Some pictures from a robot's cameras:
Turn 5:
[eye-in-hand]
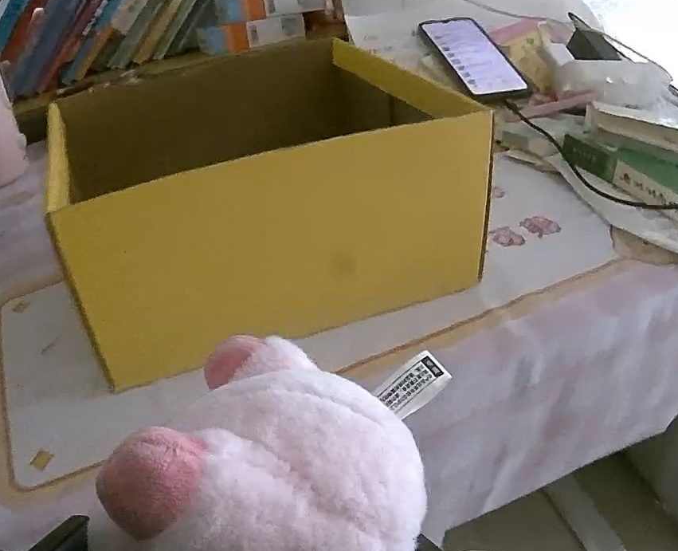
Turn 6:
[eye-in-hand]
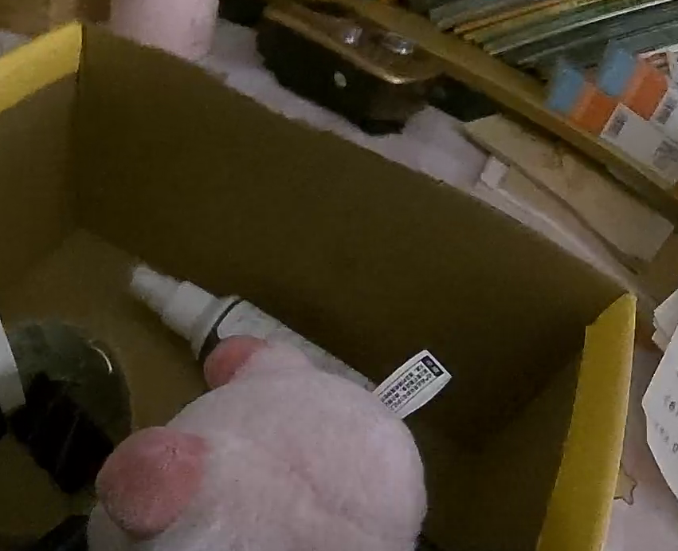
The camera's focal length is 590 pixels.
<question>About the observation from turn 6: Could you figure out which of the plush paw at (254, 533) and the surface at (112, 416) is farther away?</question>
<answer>the surface at (112, 416)</answer>
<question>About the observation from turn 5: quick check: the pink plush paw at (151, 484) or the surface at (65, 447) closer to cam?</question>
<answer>the pink plush paw at (151, 484)</answer>
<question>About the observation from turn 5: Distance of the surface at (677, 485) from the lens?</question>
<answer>91.3 centimeters</answer>
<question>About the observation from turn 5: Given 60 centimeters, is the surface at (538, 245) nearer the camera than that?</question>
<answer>yes</answer>
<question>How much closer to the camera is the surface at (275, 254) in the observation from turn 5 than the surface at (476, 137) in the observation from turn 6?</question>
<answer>16.7 centimeters</answer>
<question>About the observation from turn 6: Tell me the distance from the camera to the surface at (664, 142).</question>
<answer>47.1 centimeters</answer>
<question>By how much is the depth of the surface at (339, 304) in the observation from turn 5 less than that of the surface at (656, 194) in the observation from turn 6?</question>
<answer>14.7 centimeters</answer>
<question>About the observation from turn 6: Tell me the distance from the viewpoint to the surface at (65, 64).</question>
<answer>21.4 centimeters</answer>
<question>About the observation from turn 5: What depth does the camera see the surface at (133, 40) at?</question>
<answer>76.3 centimeters</answer>
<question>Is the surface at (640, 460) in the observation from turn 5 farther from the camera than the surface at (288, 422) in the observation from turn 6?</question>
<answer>yes</answer>
